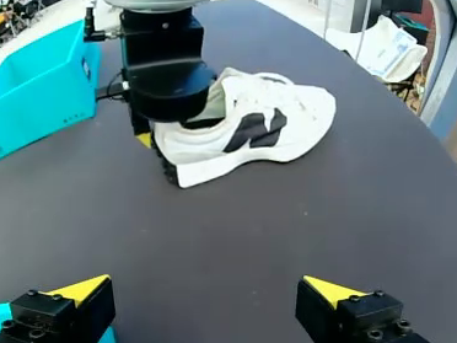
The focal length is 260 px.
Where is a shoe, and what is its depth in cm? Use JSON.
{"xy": [261, 117], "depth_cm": 32.3}
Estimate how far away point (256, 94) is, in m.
0.32
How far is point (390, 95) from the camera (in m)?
0.46
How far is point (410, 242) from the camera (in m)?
0.27
